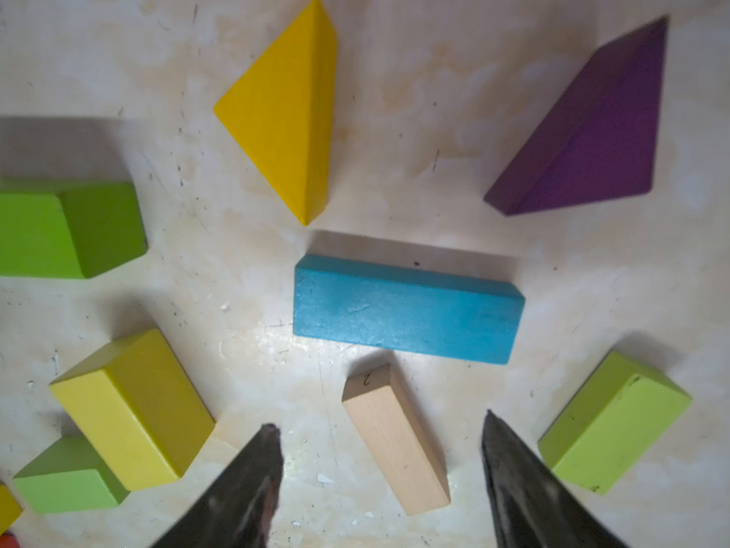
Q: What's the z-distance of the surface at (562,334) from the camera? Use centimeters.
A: about 13.4 cm
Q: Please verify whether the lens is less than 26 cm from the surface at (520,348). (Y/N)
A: Y
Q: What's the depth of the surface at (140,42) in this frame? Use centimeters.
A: about 11.4 cm
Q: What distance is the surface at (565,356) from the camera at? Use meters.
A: about 0.137 m
